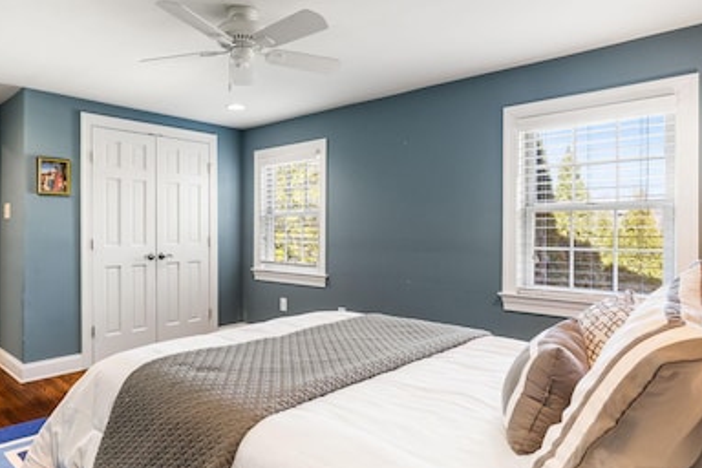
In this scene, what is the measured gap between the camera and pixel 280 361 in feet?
6.02

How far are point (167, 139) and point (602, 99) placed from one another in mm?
3508

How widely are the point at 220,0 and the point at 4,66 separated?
1.86 meters

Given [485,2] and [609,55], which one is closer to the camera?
[485,2]

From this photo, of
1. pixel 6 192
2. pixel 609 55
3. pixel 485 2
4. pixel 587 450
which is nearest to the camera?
pixel 587 450

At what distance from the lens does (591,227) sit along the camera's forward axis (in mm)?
3448

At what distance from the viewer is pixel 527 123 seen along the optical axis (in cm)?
359

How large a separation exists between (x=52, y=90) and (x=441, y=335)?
11.4 feet

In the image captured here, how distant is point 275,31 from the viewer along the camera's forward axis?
2.28m

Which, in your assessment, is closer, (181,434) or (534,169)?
(181,434)

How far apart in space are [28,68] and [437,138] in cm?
299

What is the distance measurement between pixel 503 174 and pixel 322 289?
1952 mm

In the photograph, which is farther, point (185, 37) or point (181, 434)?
point (185, 37)

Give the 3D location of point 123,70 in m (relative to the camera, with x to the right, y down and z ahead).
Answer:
(-1.59, -1.14, 3.30)

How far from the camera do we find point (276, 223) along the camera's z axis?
522 centimetres

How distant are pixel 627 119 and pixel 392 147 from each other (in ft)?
5.33

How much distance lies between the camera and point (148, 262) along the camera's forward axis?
446 cm

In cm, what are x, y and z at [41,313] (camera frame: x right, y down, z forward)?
(-250, 64, 369)

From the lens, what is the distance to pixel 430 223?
4025mm

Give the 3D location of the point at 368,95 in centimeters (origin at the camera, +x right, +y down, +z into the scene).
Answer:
(11, -114, 424)

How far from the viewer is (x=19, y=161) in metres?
3.67

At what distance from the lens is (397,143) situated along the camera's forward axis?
4.20 m

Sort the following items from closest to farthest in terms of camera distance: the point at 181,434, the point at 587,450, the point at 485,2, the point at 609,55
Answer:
the point at 587,450 < the point at 181,434 < the point at 485,2 < the point at 609,55
